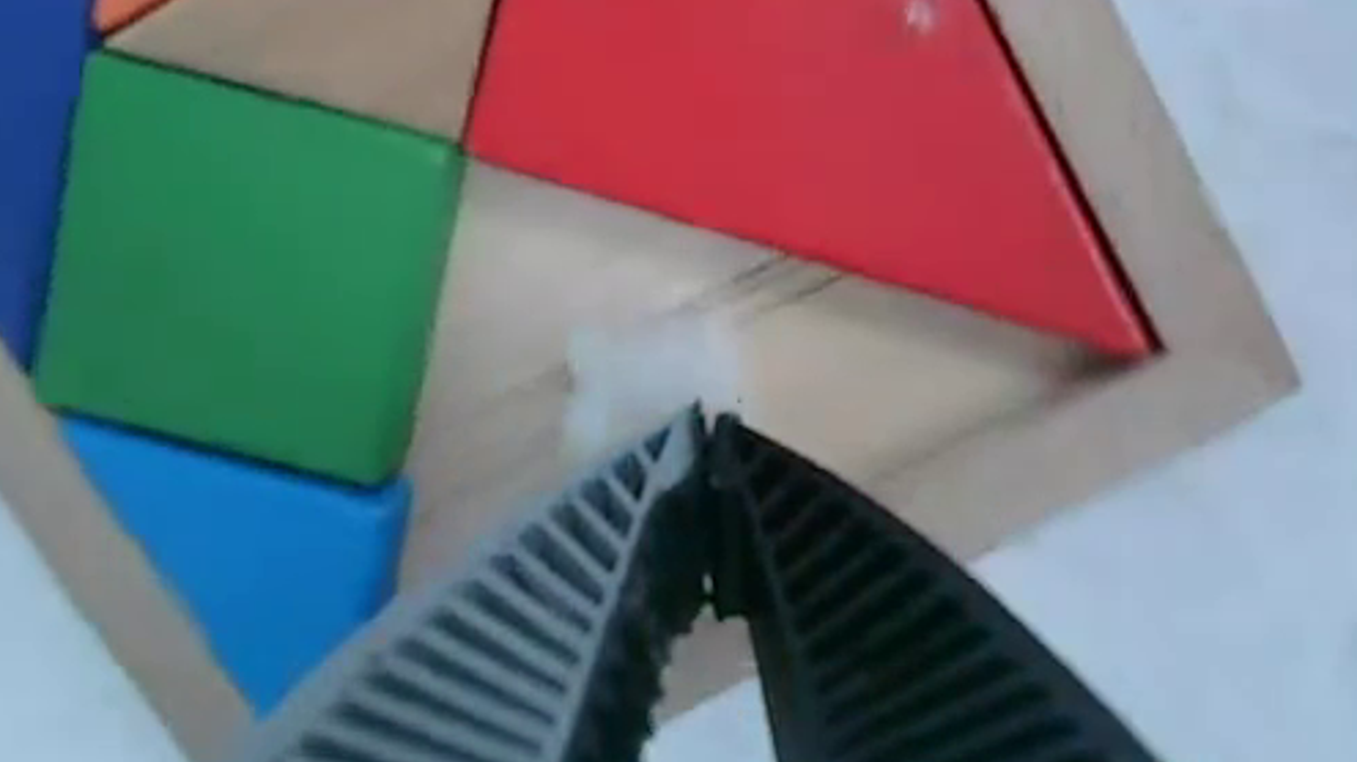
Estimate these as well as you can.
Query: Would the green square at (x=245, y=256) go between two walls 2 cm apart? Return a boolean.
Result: False
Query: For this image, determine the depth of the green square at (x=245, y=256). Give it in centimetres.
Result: 11.5 cm.
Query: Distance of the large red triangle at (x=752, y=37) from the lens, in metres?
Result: 0.110 m.
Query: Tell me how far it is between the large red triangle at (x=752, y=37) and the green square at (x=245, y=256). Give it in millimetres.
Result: 51 mm.
